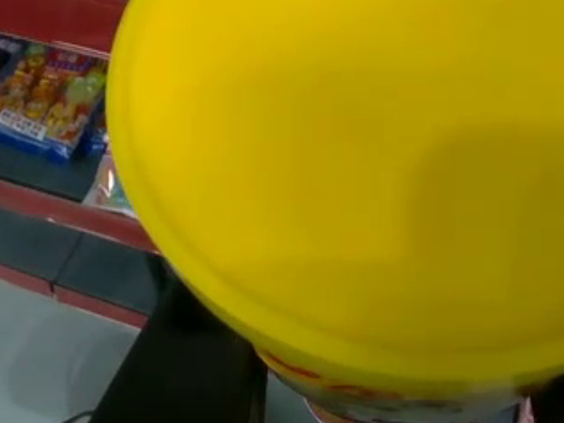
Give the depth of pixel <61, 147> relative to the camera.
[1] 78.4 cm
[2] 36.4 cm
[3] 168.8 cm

[1] 78.4 cm

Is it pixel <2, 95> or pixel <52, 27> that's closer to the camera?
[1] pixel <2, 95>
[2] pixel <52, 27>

[2] pixel <52, 27>

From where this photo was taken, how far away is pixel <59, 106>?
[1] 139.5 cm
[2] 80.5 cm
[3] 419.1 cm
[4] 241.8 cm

[2] 80.5 cm

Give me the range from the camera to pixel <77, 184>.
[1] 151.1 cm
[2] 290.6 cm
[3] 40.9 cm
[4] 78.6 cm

[4] 78.6 cm

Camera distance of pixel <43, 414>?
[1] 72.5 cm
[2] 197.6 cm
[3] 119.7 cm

[3] 119.7 cm

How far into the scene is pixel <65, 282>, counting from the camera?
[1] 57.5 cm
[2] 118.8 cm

[2] 118.8 cm

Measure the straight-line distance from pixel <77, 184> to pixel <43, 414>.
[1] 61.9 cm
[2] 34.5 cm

[1] 61.9 cm

